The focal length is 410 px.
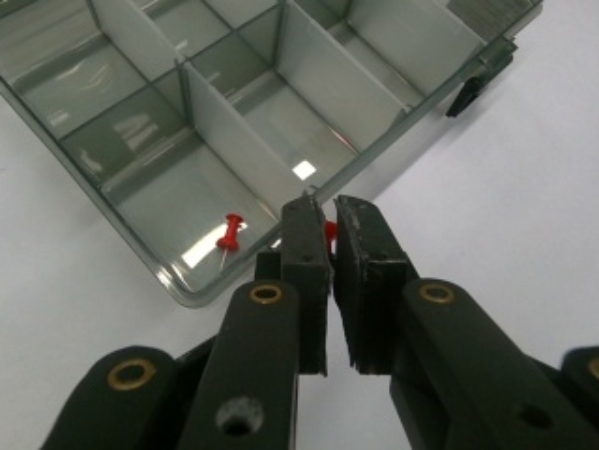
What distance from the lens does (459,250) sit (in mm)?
180

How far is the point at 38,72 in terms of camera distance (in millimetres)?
169

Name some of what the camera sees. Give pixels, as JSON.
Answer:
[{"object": "corner wall", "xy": [197, 291]}, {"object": "red pushpin", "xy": [330, 235]}]

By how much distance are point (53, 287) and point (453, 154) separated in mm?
179

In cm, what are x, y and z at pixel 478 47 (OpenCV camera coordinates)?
(7.0, -7.0, 16.2)

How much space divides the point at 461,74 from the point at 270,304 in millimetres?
131

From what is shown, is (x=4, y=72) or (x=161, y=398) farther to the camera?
(x=4, y=72)

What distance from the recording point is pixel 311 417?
14.8 cm

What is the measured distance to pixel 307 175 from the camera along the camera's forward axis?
0.177 m

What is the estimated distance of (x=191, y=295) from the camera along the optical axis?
0.114 meters

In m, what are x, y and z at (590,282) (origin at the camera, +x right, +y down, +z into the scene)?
(0.131, 0.026, 0.186)

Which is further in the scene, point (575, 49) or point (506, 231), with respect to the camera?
point (575, 49)

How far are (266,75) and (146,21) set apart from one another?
61 millimetres

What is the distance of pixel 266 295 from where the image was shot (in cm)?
7.2

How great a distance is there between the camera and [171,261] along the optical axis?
0.155 meters

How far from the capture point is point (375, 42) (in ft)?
0.653

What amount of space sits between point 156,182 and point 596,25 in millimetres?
260

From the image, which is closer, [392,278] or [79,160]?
[392,278]
